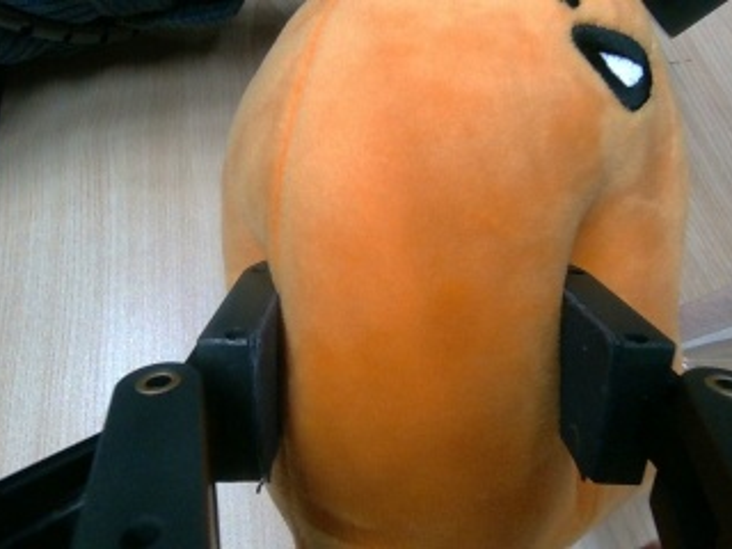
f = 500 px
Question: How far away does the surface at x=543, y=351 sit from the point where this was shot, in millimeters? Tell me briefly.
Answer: 84 mm, roughly.

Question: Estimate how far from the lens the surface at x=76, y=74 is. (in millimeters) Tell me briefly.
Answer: The surface at x=76, y=74 sits about 224 mm away.

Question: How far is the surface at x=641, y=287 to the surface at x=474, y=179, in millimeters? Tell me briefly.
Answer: Just about 47 mm.

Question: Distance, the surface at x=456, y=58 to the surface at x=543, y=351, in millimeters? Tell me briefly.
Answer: roughly 50 mm

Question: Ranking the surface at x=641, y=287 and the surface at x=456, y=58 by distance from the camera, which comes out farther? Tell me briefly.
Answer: The farther one is the surface at x=641, y=287.

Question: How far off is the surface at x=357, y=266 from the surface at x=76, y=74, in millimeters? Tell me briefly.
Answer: 217 mm

